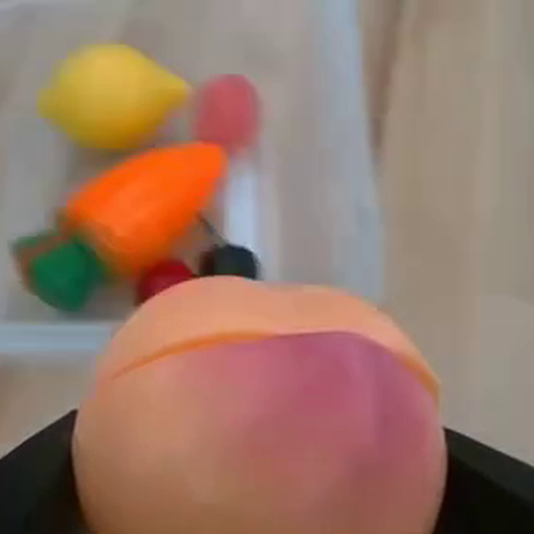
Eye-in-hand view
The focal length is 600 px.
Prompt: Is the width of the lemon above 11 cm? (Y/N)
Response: N.

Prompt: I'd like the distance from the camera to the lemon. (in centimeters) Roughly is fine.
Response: Around 24 cm.

